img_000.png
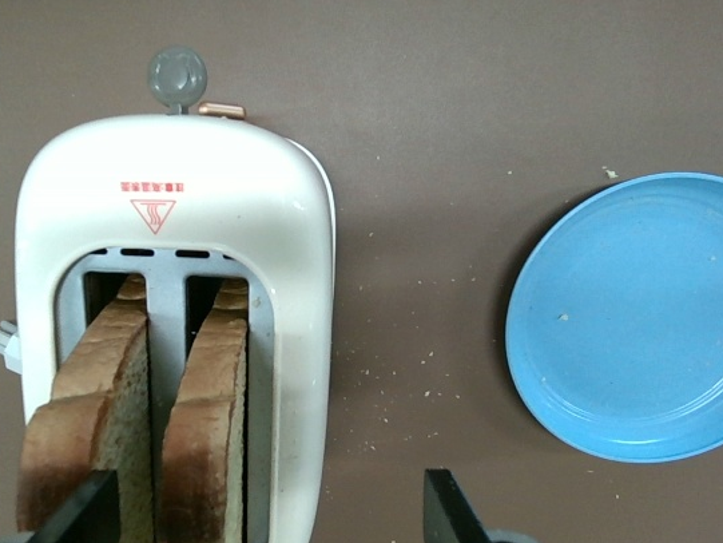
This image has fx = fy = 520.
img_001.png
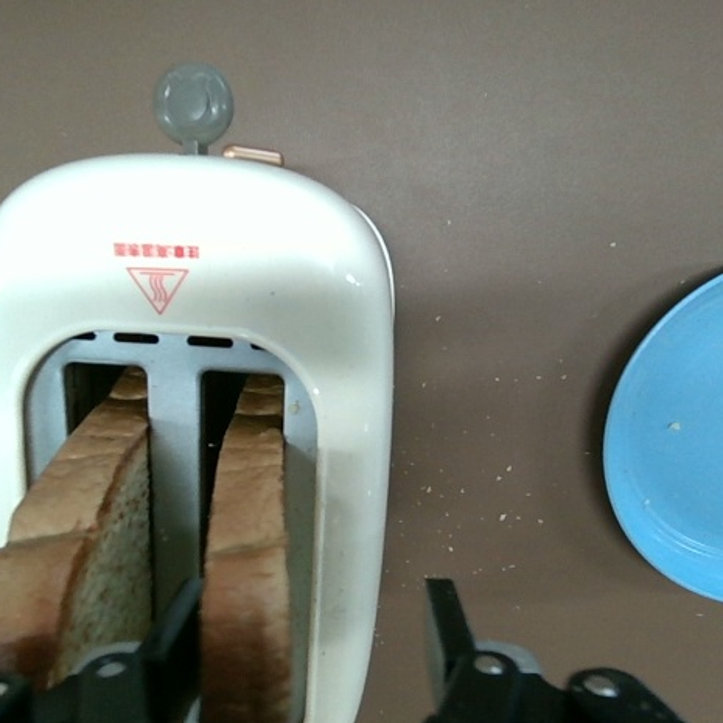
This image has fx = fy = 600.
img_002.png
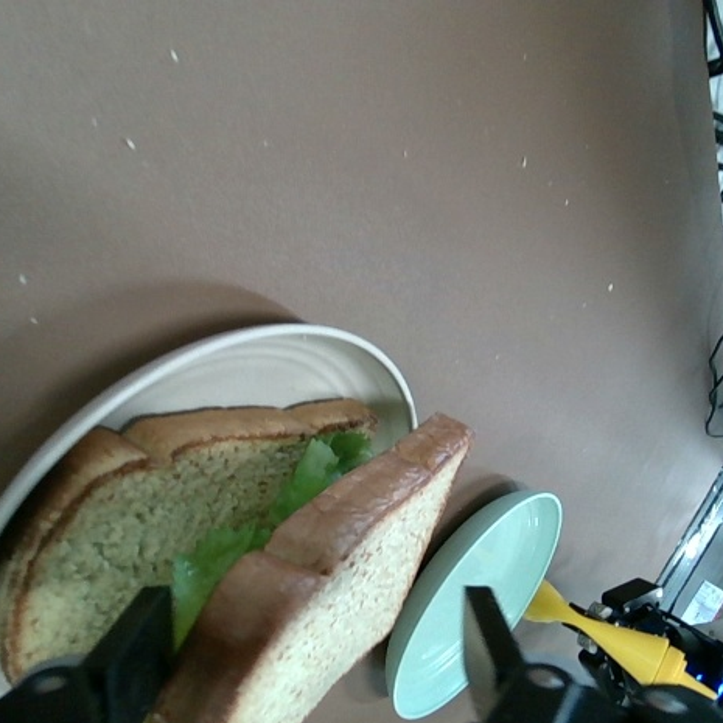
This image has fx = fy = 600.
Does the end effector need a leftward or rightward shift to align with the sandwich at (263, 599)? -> left
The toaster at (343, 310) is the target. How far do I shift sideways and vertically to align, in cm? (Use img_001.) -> 0.6 cm right, then 8.1 cm up
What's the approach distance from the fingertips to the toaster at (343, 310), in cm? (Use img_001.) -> about 1.4 cm
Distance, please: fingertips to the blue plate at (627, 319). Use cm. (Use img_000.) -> about 30.5 cm
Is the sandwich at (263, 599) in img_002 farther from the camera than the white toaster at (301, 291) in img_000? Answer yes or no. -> no
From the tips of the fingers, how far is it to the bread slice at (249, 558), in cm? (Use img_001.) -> about 4.4 cm
